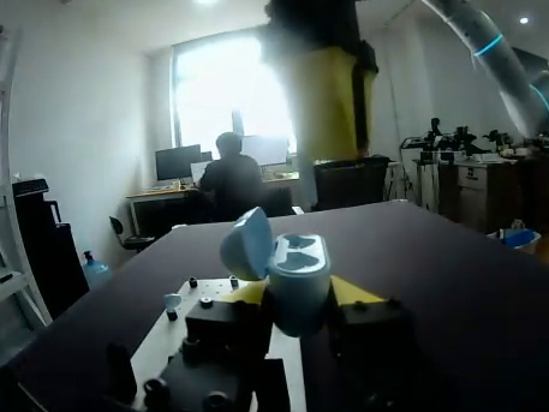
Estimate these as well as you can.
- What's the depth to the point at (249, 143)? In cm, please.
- 242.4 cm.
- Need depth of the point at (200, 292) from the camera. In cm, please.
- 31.3 cm.
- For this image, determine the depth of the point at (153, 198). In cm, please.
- 212.9 cm.
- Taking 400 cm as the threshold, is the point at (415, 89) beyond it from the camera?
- No.
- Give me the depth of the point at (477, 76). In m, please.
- 1.815 m.
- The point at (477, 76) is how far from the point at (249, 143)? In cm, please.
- 264.1 cm.
